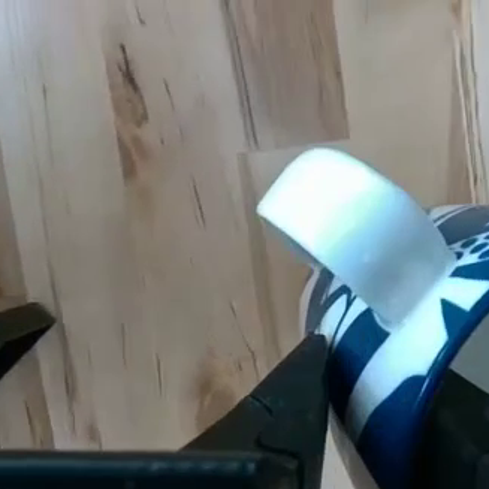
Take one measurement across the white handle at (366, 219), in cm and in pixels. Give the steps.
True size: about 2.0 cm
Edges: (323, 267), (397, 185)
Apparent size = sqrt((397 - 323)^2 + (267 - 185)^2) = 110 px
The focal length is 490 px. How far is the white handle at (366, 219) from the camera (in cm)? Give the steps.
Depth = focal length * true size / apparent size = 490 * 2.0 / 110 = 8.9 cm
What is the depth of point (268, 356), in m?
0.189
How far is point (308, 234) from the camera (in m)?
0.087
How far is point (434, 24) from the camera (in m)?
0.183
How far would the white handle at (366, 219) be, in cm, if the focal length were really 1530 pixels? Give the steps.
Depth = focal length * true size / apparent size = 1530 * 2.0 / 110 = 27.8 cm
